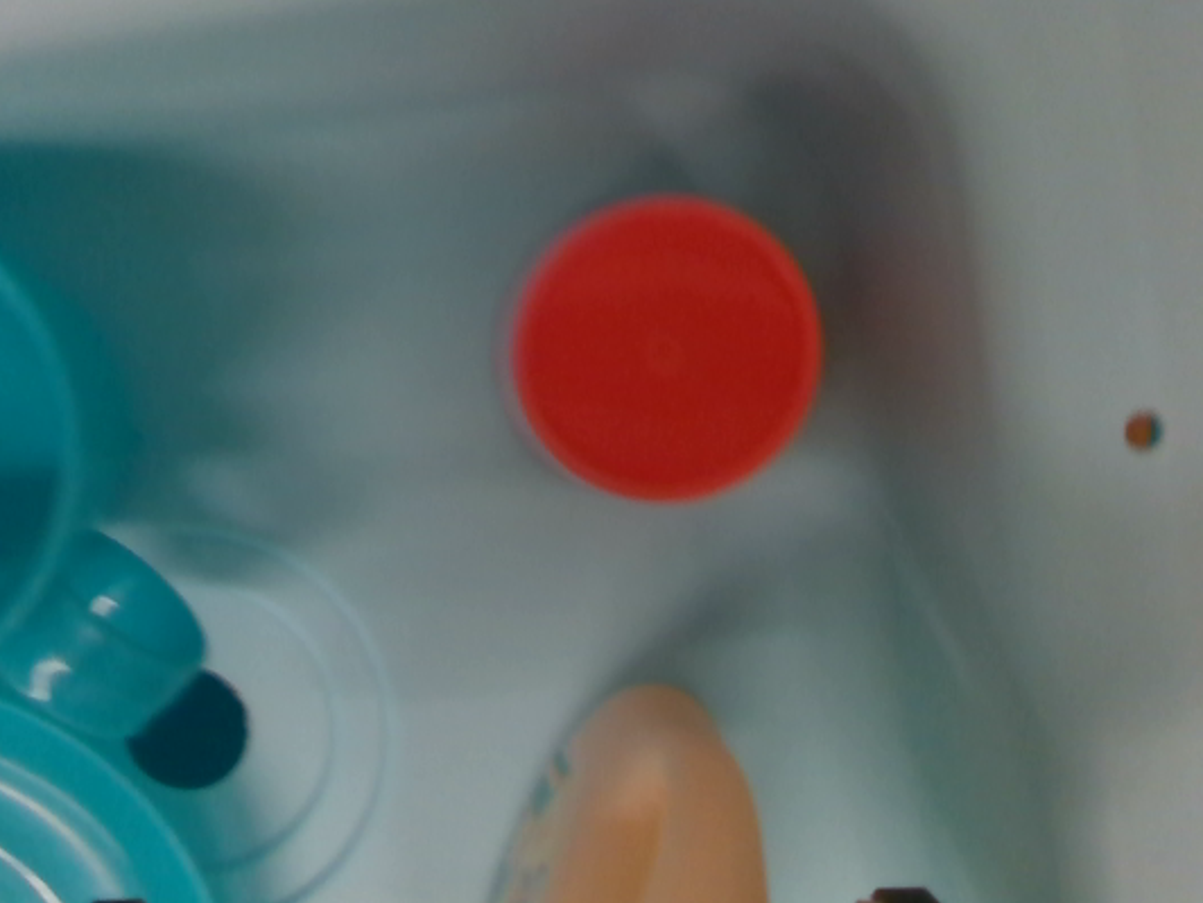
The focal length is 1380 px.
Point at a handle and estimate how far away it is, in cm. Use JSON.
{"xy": [109, 646], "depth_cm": 16.2}
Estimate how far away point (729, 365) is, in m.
0.14
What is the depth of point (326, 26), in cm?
14.1
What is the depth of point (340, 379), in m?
0.19
